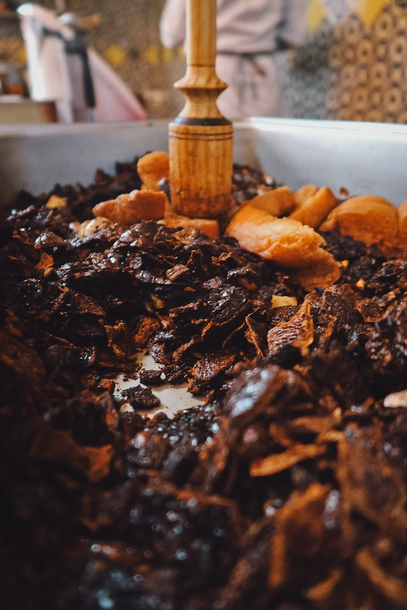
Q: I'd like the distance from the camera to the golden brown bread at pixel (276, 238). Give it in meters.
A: 0.486m.
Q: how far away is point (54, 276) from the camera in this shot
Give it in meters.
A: 0.465m.
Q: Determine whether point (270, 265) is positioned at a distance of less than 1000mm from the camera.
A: Yes.
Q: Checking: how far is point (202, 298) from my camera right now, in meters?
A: 0.454m.
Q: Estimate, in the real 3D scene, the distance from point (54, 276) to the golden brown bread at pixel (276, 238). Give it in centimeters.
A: 17.3cm.
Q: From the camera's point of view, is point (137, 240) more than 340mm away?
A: Yes.
